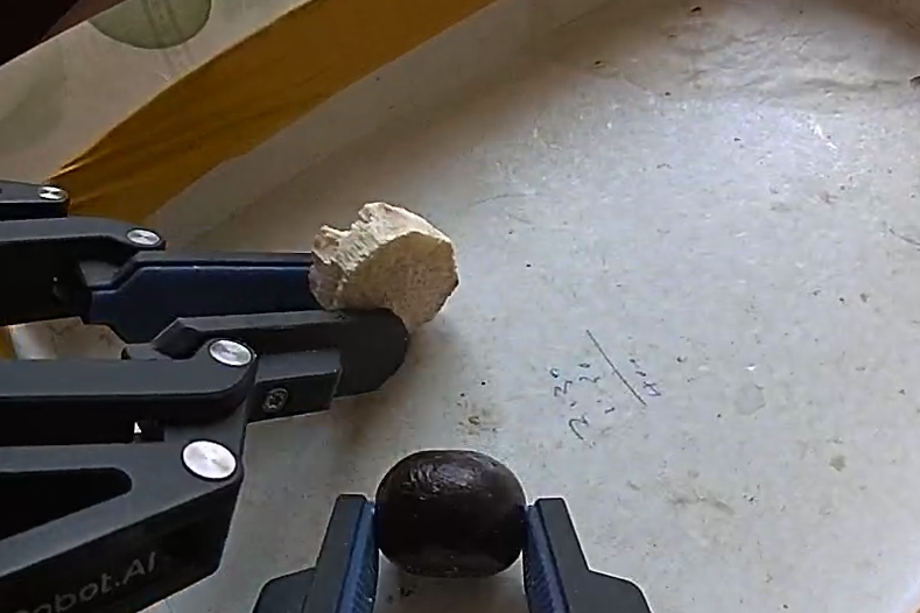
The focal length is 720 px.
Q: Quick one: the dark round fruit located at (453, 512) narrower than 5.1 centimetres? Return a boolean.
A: True
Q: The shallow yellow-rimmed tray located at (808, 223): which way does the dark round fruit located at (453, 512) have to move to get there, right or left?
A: Right
